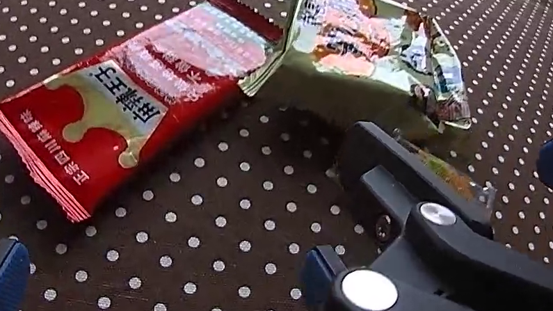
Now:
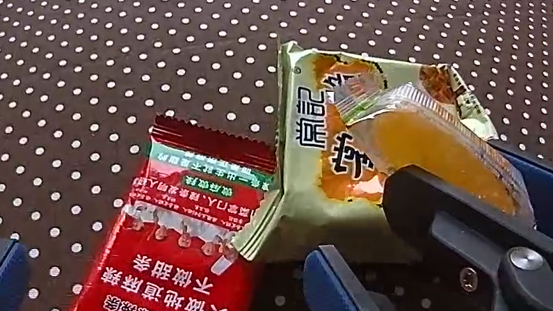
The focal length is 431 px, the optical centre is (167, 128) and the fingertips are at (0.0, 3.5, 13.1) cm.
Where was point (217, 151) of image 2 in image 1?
[243, 18]
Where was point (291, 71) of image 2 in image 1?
out of view
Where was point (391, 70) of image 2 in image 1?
[383, 4]
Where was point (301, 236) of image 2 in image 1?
[292, 80]
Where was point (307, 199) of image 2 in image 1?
[302, 57]
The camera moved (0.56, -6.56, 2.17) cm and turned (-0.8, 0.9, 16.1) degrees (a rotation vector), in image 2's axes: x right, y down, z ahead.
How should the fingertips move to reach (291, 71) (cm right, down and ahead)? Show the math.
Match in image 1: out of view, so can't triangulate
Estimated depth ~ 14.0 cm
Right of the camera = (x - centre x) * depth / focal length = (291 - 167) * 14.0 / 431 = 4.0 cm
Down from the camera = (y - centre y) * depth / focal length = (71 - 128) * 14.0 / 431 = -1.9 cm
From the fingertips = (right, down, depth) - fingertips = (4.0, -1.9, 14.0) - (0.0, 3.5, 13.1) = (4.0, -5.4, 0.9) cm
Between the fingers? no
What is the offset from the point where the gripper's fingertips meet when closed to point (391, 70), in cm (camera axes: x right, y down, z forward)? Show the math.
Match in image 1: (383, 4)
Lens distortion: too large to triangulate
Estimated depth ~ 13.8 cm
Right of the camera ~ 8.0 cm
Down from the camera ~ -2.1 cm
From the fingertips = (right, down, depth) - fingertips = (8.0, -2.1, 13.8) - (0.0, 3.5, 13.1) = (8.0, -5.6, 0.7) cm
Between the fingers? no
